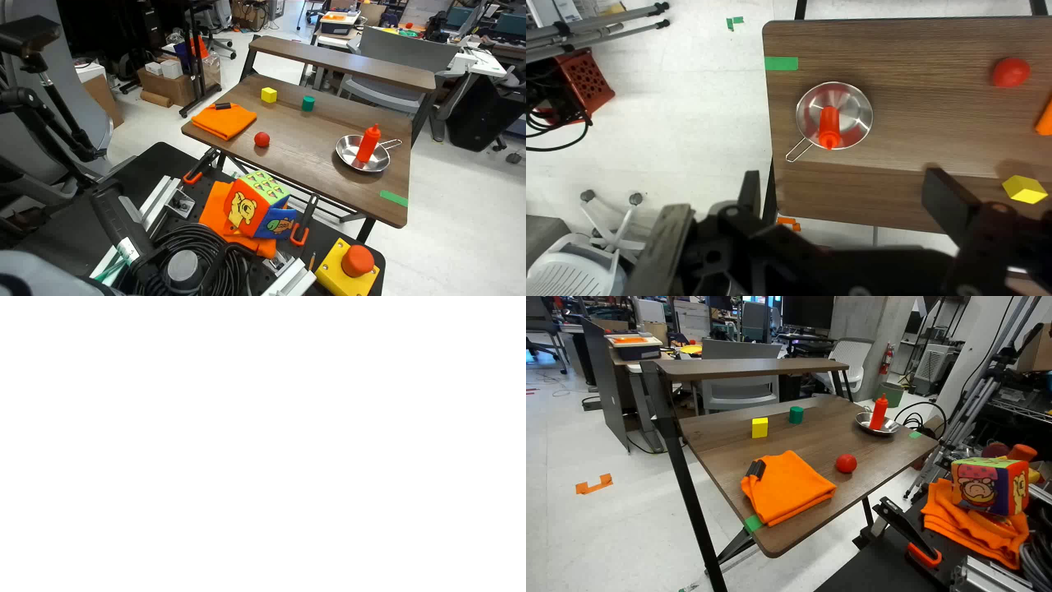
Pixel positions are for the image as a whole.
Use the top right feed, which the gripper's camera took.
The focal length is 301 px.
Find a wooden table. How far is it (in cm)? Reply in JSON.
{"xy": [908, 136], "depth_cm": 56.3}
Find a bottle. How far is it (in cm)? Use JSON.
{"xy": [829, 125], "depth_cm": 50.1}
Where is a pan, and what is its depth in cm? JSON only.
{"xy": [852, 108], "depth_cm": 54.8}
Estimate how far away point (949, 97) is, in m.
0.508
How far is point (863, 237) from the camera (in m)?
1.792
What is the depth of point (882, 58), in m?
0.495
